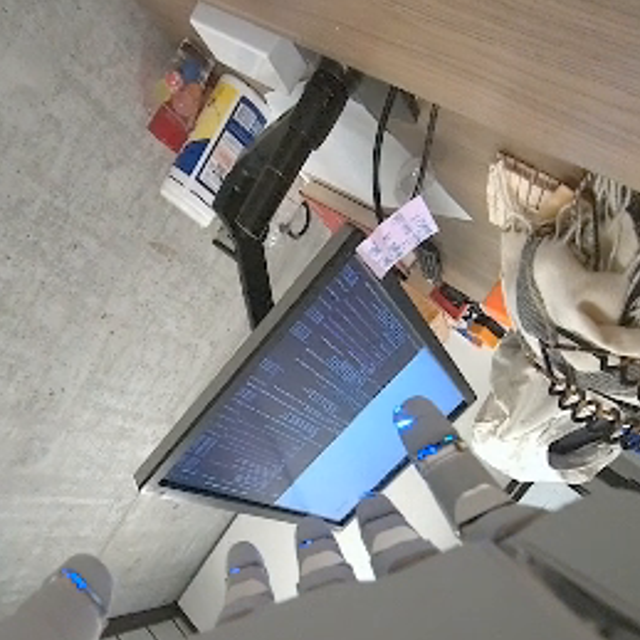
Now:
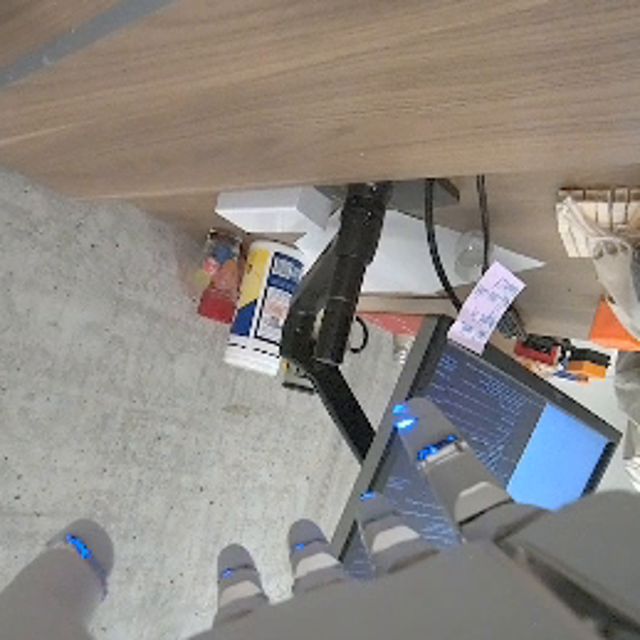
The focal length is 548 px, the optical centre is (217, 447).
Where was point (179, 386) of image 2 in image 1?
[108, 200]
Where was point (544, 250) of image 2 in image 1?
[472, 205]
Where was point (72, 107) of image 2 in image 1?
out of view
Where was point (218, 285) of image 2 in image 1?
[176, 107]
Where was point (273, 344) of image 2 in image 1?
[209, 193]
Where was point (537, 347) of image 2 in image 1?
[450, 298]
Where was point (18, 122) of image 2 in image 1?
out of view
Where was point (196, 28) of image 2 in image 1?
out of view
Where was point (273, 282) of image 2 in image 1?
[231, 128]
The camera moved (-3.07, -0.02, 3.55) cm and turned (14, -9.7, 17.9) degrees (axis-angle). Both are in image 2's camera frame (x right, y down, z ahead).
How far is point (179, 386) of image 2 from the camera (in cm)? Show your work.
Match in image 1: (108, 200)
Lens distortion: small, but non-square pixels can throw off triangulation
Depth by eye ≈ 120.6 cm
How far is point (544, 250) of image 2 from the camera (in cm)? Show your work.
Match in image 1: (472, 205)
Lens distortion: small, but non-square pixels can throw off triangulation
Depth by eye ≈ 68.3 cm
